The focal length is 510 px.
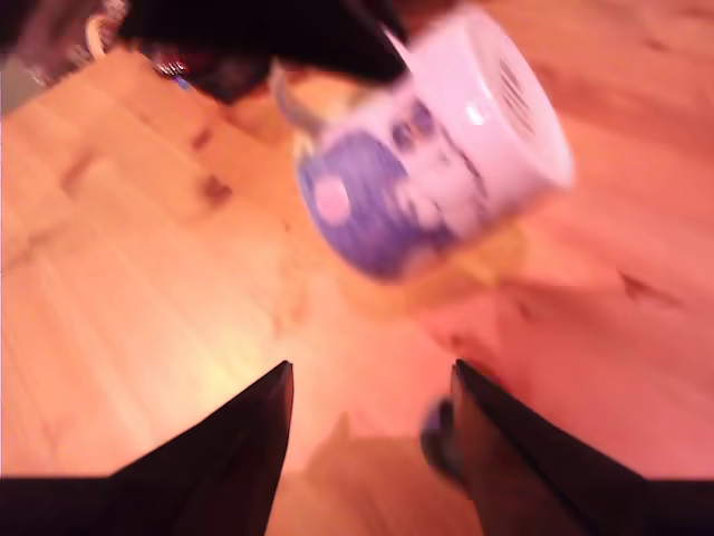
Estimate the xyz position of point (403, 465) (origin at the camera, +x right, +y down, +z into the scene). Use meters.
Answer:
(0.019, 0.093, 0.240)

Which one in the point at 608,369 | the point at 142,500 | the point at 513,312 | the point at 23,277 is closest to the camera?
the point at 142,500

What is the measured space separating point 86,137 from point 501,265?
1.391 feet

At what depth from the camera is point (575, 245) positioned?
286 mm

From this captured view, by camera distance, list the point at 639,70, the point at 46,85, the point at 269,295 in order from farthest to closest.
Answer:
the point at 46,85 → the point at 639,70 → the point at 269,295

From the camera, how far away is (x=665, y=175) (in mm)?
298

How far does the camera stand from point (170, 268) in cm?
35.8

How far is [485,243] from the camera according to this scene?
30.3 cm

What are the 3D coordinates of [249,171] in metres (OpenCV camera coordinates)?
(-0.090, -0.077, 0.402)

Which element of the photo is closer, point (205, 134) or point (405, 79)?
point (405, 79)

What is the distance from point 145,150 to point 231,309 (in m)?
0.219

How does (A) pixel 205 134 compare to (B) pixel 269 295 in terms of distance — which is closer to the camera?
(B) pixel 269 295

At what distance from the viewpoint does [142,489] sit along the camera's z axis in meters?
0.062

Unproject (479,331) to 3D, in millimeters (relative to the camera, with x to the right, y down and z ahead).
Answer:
(62, 34, 271)

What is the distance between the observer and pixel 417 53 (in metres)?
0.171

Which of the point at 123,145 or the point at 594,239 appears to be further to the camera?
the point at 123,145

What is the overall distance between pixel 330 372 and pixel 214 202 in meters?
0.182

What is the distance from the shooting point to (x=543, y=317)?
265 millimetres

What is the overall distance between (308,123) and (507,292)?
0.144m

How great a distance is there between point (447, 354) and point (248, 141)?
262 millimetres

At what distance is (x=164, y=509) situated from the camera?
2.61 inches

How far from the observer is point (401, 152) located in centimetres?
17.4

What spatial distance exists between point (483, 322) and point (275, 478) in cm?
18.2
